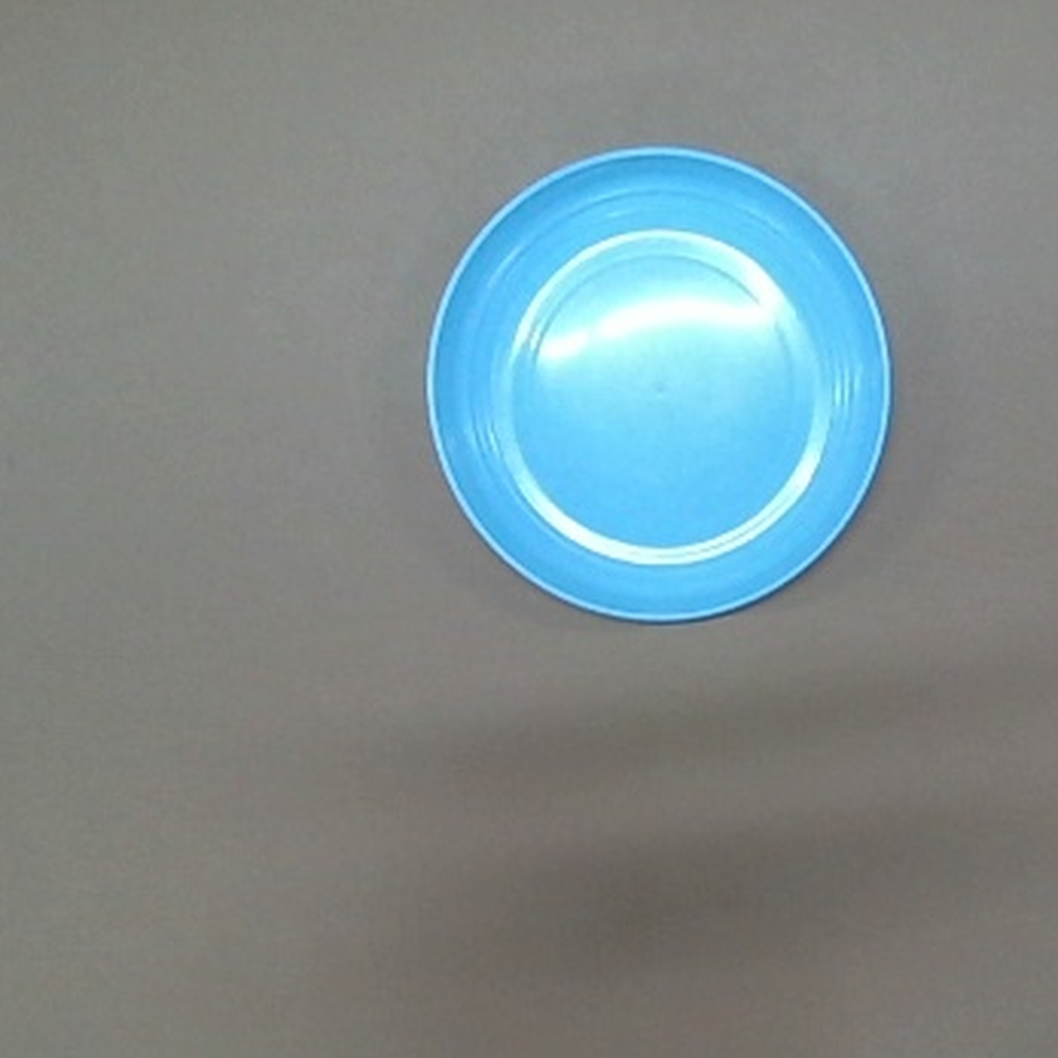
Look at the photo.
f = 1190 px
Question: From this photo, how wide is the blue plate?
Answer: Approximately 0.198 meters.

